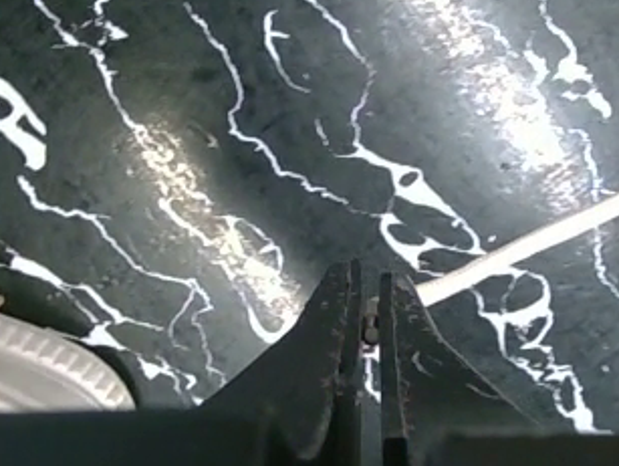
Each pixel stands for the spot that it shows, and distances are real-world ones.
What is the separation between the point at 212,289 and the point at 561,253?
123mm

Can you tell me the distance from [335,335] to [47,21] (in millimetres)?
175

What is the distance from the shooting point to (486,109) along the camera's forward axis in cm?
25.9

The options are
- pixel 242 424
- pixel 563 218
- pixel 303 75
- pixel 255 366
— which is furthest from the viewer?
pixel 563 218

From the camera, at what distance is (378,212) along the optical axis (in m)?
0.27

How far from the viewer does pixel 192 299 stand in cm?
27.2

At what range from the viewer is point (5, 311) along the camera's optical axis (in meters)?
0.27

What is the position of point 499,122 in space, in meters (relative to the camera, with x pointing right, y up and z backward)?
(0.064, 0.038, -0.260)

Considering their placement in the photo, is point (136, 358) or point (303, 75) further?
point (136, 358)

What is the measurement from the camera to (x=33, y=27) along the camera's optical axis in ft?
0.79

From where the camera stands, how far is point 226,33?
0.806 feet

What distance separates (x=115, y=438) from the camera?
35mm

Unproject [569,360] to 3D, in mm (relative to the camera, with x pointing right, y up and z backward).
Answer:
(98, -48, -291)

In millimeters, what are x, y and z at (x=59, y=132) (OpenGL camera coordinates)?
(-77, 32, -252)

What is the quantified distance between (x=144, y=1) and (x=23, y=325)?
0.366 feet

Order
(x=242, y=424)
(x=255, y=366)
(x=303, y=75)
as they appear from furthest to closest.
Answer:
(x=303, y=75) → (x=255, y=366) → (x=242, y=424)

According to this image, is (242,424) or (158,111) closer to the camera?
(242,424)

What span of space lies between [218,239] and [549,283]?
4.68 inches

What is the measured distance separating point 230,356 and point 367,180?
0.08 m

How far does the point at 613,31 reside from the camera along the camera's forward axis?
25.3cm

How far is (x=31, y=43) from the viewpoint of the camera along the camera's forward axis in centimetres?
24.3

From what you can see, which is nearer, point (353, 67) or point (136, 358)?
point (353, 67)

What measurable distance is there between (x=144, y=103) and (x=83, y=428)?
0.22 metres
